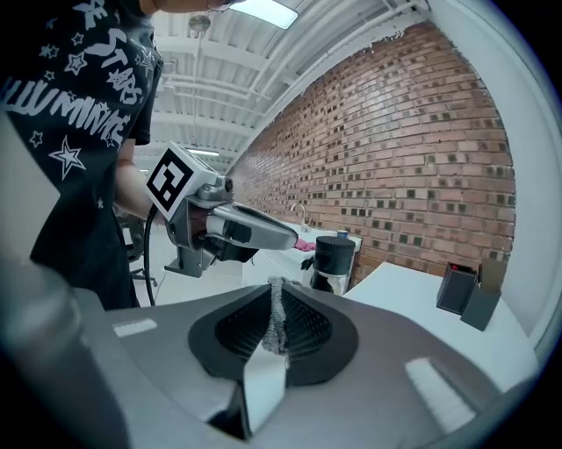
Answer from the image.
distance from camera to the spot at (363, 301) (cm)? about 29.1 centimeters
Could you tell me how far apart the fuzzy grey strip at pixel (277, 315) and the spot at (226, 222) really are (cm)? about 10.0 centimeters
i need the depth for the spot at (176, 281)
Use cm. about 159.6 centimeters
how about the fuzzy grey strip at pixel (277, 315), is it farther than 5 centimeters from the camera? yes
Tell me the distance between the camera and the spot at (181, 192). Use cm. about 11.1 centimeters
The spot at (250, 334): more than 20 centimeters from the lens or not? no
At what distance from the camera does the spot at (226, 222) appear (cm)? about 13.3 centimeters
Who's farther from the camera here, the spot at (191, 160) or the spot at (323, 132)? the spot at (323, 132)
